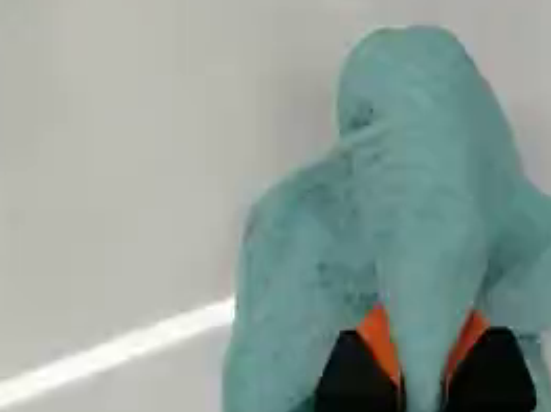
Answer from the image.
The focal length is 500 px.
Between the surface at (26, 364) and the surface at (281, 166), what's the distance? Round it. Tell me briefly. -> The distance separating the surface at (26, 364) and the surface at (281, 166) is roughly 17 centimeters.
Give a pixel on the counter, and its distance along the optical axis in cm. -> (49, 210), 32 centimeters
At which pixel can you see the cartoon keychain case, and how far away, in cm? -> This photo doesn't show any cartoon keychain case.
